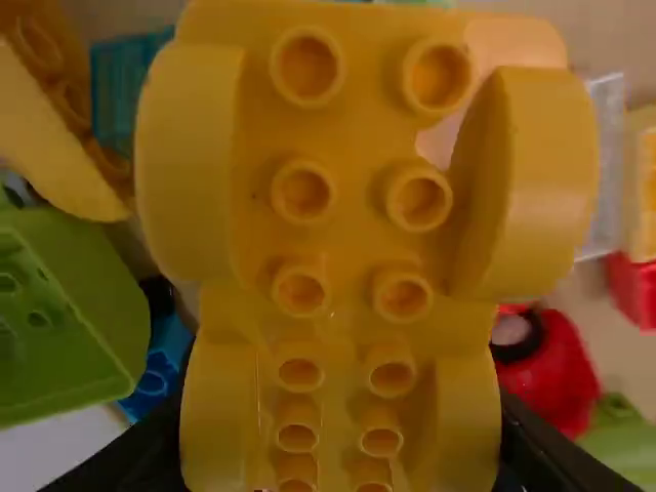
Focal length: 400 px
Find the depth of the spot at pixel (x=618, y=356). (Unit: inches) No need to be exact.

8 in

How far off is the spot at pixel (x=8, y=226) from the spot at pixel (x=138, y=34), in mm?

69 mm

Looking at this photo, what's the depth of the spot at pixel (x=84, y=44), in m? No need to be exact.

0.12 m

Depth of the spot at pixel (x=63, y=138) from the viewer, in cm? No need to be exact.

11 cm

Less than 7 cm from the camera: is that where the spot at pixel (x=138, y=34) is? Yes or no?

no

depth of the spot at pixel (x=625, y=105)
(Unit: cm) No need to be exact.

14 cm

